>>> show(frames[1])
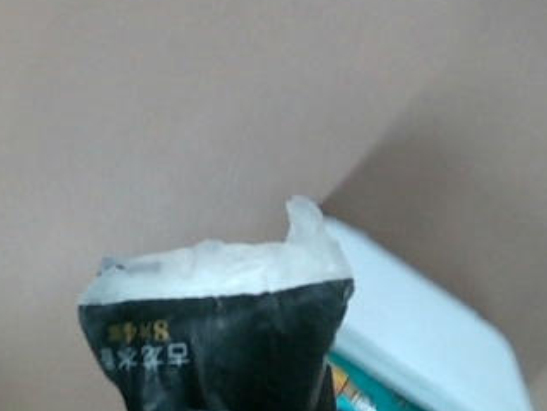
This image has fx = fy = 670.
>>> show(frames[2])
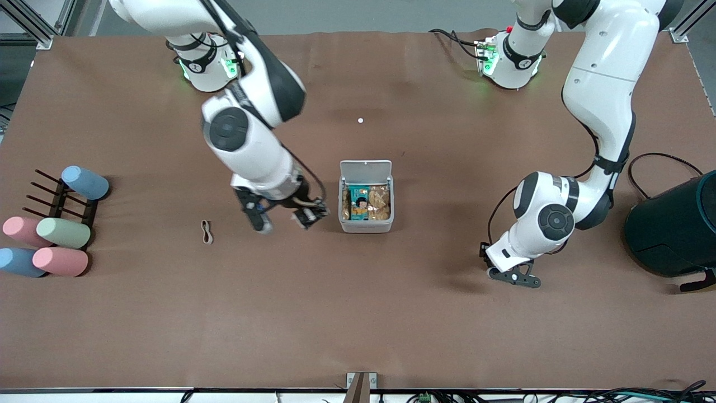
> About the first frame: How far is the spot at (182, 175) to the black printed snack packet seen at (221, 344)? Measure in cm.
~28.8 cm
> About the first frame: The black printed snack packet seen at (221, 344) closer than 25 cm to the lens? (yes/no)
Yes
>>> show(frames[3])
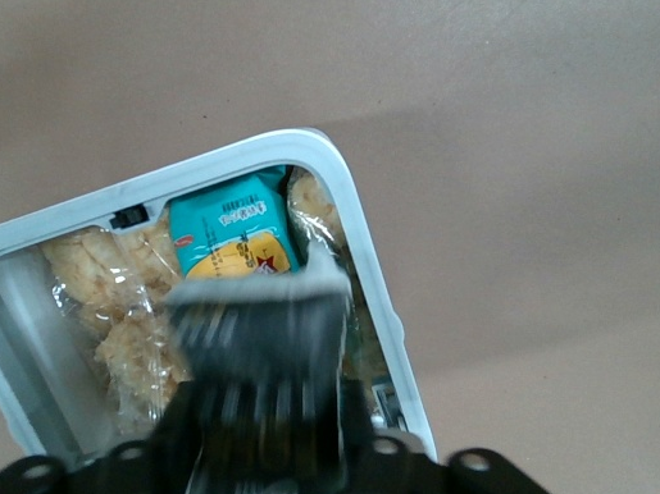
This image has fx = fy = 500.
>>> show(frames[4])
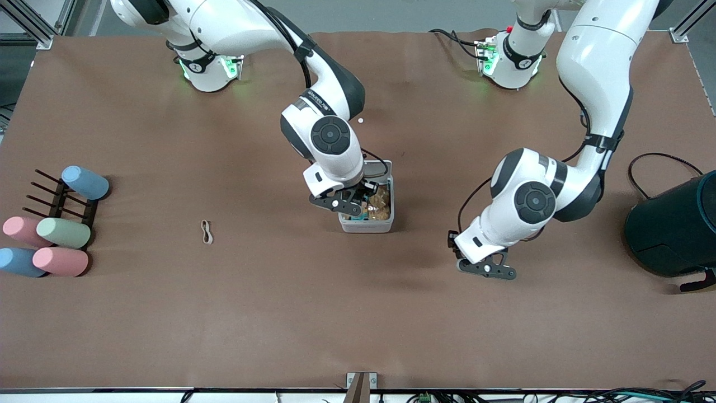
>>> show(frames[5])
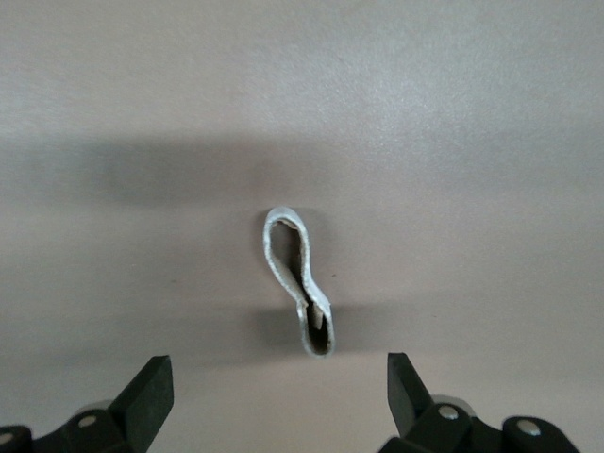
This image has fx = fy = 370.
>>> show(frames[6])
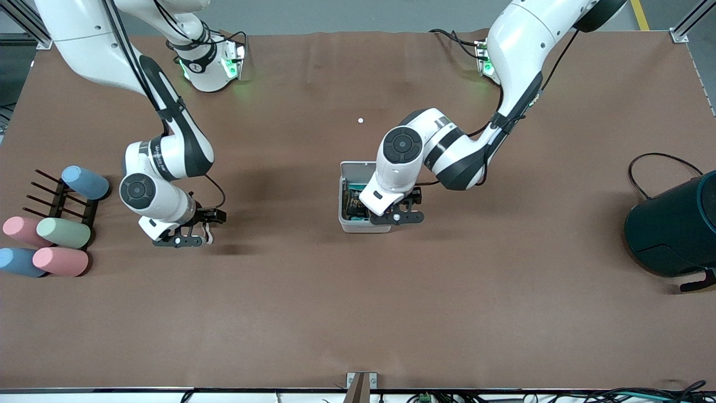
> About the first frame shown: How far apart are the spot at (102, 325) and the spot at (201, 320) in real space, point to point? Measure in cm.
~1.6 cm
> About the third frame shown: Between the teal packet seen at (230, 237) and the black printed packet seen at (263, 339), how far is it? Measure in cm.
~4.7 cm
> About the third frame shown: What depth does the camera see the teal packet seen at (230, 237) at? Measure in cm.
~18.1 cm
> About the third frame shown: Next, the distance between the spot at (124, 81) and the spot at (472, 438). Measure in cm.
~29.5 cm
